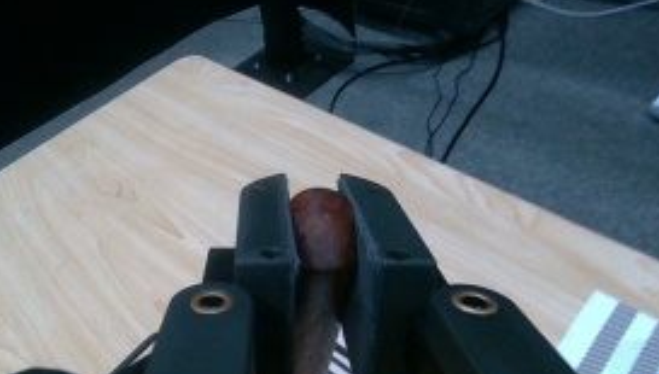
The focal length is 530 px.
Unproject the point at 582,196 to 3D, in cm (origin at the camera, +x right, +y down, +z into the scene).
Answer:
(54.4, 2.2, 122.0)

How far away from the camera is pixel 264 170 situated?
478 mm

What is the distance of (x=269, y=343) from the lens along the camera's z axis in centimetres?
7.8

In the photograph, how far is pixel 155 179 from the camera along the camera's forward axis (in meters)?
0.480

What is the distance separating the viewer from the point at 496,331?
67 millimetres

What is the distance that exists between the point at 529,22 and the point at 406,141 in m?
0.666

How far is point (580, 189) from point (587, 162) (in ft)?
0.291

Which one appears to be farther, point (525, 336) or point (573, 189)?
point (573, 189)

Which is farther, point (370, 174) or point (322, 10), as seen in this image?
point (322, 10)

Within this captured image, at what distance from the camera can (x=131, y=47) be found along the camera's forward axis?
1.371 meters

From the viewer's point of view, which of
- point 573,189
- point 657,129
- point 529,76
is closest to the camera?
point 573,189

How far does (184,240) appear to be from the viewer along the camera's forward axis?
1.393ft

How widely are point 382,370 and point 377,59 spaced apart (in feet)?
5.378

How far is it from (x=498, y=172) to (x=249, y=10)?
111.0cm

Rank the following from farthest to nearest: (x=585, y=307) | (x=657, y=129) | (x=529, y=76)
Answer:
1. (x=529, y=76)
2. (x=657, y=129)
3. (x=585, y=307)

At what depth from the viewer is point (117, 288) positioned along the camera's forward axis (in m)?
0.394

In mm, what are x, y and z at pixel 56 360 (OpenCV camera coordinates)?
(-196, 125, 352)

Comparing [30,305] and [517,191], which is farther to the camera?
[517,191]

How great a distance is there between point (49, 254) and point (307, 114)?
27.6 centimetres

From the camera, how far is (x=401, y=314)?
79mm

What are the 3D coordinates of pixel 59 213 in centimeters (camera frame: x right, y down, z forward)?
(-25.1, 2.5, 45.8)

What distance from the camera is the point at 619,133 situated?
1345 millimetres

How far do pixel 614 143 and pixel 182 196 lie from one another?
1.177 meters
